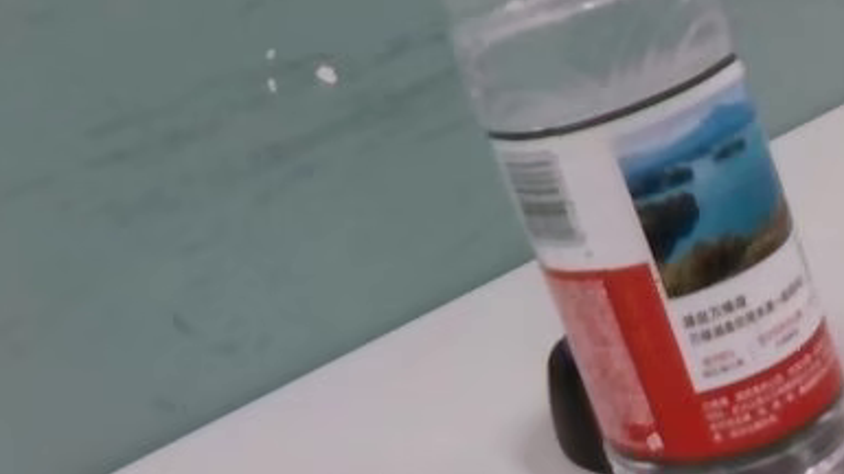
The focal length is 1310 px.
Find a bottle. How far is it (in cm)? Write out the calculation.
Position in the image: (588, 27)
Opposite edges: (500, 163), (743, 80)
Size in the image = √((743 - 500)² + (163 - 80)²) = 257 px
Actual size ≈ 5.9 cm
Distance from the camera = focal length · actual size / size in the image = 1310 · 5.9 / 257 = 30.1 cm
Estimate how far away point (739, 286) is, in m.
0.31
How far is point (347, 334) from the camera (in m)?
0.62
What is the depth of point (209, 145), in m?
0.59
